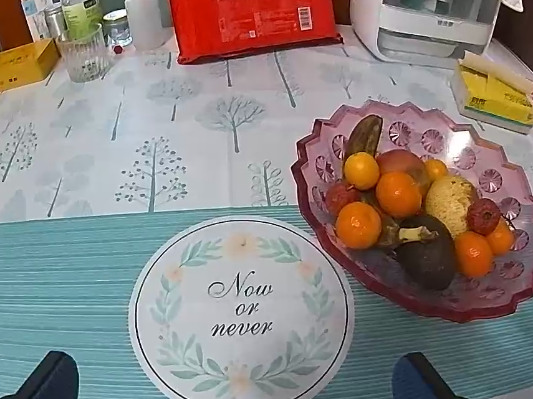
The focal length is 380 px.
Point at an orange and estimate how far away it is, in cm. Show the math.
Location: (359, 223)
Opposite edges: (358, 201), (358, 248)
Span in pixels = 248 - 201 = 47 px
Actual span ≈ 4.0 cm
Depth = focal length * actual span / span in pixels = 380 * 4.0 / 47 = 32.3 cm
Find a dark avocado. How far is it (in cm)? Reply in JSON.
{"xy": [428, 262], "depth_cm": 29.7}
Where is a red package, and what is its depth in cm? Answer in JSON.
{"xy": [234, 10], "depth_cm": 53.1}
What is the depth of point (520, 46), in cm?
210.7
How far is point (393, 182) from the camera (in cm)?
32.1
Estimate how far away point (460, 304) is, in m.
0.275
